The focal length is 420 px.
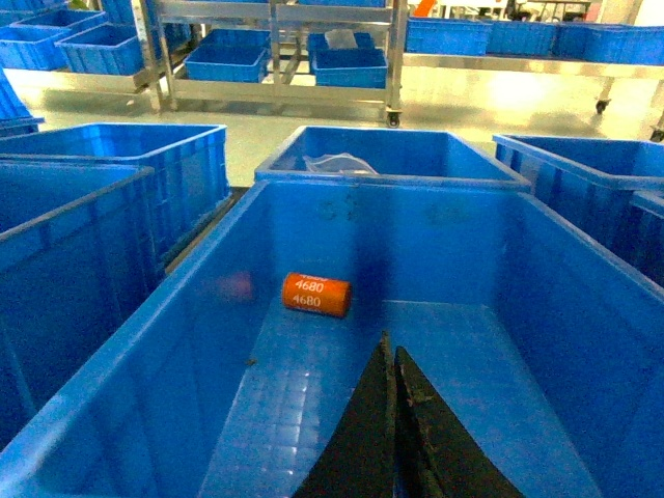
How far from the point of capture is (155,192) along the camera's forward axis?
0.62m

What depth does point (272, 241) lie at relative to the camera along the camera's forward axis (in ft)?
1.71

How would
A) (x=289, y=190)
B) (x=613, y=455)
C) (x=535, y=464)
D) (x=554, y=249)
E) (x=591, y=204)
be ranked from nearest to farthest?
(x=613, y=455) → (x=535, y=464) → (x=554, y=249) → (x=289, y=190) → (x=591, y=204)

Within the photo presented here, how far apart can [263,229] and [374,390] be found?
41.4cm

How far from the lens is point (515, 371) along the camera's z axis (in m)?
0.44

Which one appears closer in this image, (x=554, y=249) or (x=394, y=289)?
(x=554, y=249)

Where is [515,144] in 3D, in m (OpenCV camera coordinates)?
(0.349, -0.225, 0.827)

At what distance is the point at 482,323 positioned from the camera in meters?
0.52

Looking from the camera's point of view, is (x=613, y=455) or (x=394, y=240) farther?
(x=394, y=240)

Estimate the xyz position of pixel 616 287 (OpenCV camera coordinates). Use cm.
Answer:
(20.5, 2.3, 30.6)

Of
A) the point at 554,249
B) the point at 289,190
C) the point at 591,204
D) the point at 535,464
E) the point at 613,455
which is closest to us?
the point at 613,455

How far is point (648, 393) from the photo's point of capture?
26.9cm

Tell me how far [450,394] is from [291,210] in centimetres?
27.8

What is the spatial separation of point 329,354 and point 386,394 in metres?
0.39

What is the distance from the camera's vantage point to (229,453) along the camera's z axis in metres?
0.34

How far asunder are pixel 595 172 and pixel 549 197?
138mm

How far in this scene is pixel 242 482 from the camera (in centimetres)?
31.7

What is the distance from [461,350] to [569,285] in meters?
0.14

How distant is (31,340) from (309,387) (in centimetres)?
24.5

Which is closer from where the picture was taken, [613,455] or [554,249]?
[613,455]

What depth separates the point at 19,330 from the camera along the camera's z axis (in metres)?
0.33

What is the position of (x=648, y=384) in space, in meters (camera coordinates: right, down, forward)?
(0.201, 0.083, 0.269)

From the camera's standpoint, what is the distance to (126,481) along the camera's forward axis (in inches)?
7.76
